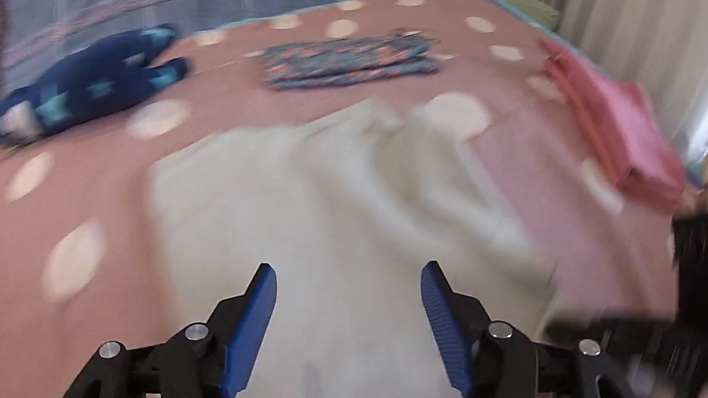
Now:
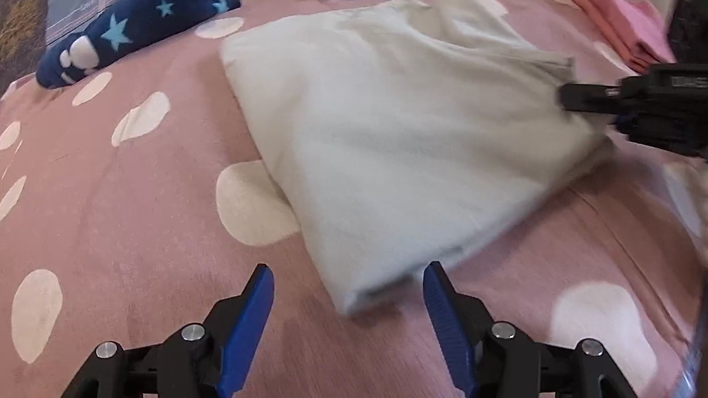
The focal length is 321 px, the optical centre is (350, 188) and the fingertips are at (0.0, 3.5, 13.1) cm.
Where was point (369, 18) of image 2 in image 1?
[324, 155]
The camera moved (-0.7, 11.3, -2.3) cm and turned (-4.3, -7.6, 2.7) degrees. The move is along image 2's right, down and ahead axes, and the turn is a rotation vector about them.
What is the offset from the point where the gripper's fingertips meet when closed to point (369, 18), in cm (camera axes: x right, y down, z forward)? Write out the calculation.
Match in image 1: (324, 155)
Lens distortion: too large to triangulate
Estimated depth ~ 27.0 cm
Right of the camera ~ 1.8 cm
Down from the camera ~ -15.9 cm
From the fingertips = (right, down, depth) - fingertips = (1.8, -15.9, 27.0) - (0.0, 3.5, 13.1) = (1.8, -19.4, 13.9) cm
Between the fingers? no
